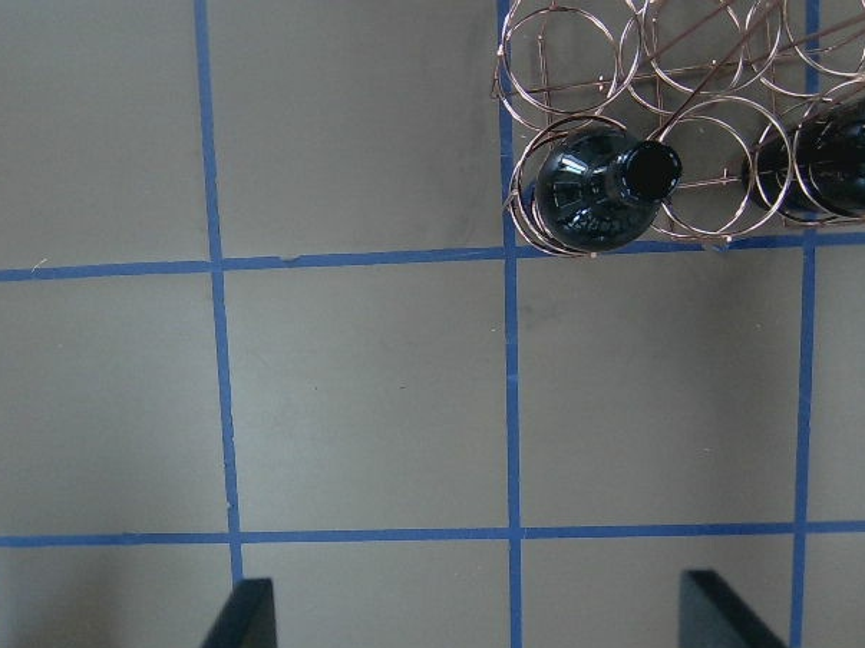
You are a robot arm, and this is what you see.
Q1. need to line the fingers up with the bottle @ [581, 208], which way, left or right?
A1. right

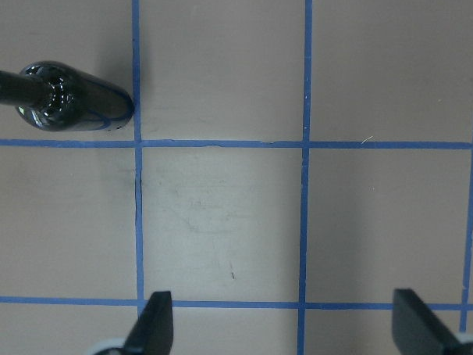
Q2. need to line the fingers up with the bottle @ [55, 96], which way, left or right?
A2. left

